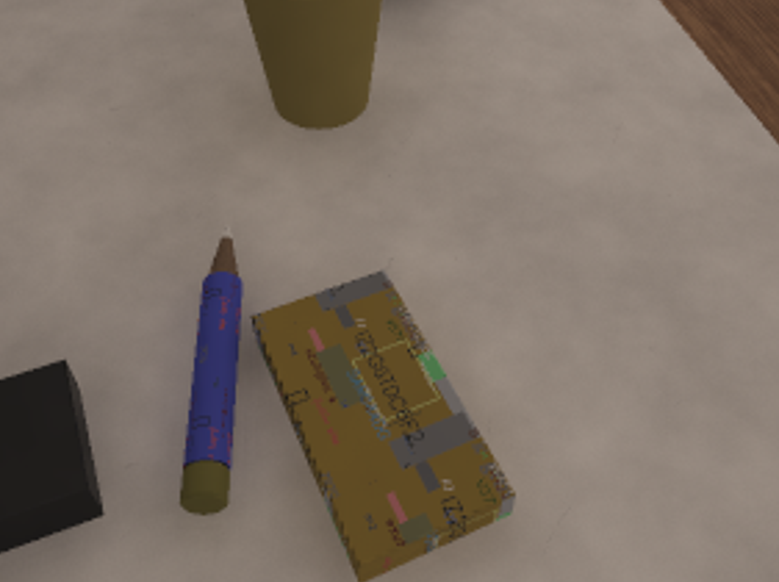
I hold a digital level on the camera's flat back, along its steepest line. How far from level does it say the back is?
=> approx. 38 degrees
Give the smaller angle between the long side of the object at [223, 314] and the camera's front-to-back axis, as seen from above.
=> approx. 4 degrees
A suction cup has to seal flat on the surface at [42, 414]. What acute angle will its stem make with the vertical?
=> approx. 0 degrees
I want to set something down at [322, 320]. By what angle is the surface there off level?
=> approx. 0 degrees
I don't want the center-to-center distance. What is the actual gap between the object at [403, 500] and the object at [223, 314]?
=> approx. 0.6 centimetres
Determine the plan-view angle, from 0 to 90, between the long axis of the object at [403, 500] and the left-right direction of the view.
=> approx. 66 degrees
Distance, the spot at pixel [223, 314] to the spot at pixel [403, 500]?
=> approx. 11.0 centimetres
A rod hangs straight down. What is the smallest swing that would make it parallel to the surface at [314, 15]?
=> approx. 7 degrees
